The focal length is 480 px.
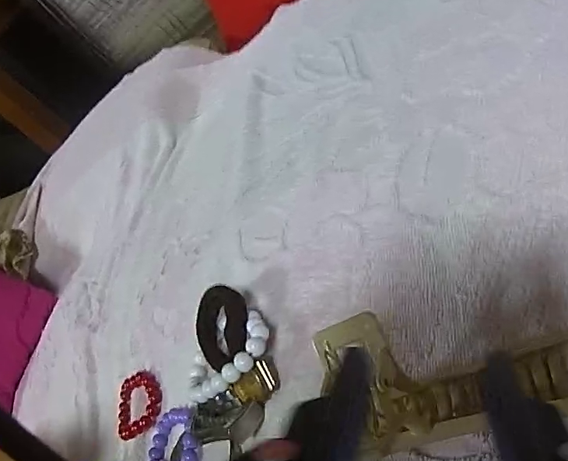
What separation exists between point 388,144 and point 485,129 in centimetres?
6.0

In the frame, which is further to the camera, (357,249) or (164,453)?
(164,453)

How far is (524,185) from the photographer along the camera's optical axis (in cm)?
18.8

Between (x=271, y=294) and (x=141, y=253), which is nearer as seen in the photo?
(x=271, y=294)

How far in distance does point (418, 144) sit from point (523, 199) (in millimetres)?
75

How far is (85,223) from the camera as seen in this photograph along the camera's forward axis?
0.701 meters

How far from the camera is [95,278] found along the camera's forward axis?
54.4cm

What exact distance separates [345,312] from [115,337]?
266 mm

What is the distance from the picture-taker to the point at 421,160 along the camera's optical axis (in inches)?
9.40

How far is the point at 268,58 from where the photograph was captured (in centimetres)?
50.8

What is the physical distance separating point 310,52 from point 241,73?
0.147 m

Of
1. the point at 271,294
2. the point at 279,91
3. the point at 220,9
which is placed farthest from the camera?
the point at 220,9

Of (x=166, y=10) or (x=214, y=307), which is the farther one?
(x=166, y=10)

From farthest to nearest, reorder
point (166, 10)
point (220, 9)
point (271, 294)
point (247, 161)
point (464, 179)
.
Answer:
point (166, 10) > point (220, 9) > point (247, 161) > point (271, 294) > point (464, 179)

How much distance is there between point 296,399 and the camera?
218mm

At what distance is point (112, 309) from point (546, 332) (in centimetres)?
39.7

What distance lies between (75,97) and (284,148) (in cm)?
90.7

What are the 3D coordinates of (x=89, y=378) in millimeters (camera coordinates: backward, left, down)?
(-417, 193, 135)

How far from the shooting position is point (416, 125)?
0.255 metres

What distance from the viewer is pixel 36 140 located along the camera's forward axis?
99.9cm

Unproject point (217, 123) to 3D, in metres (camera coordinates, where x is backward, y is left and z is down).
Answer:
(-0.505, 0.075, -0.113)

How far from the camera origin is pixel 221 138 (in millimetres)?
463

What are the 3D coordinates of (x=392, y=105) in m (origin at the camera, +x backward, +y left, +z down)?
(-0.281, -0.064, -0.077)
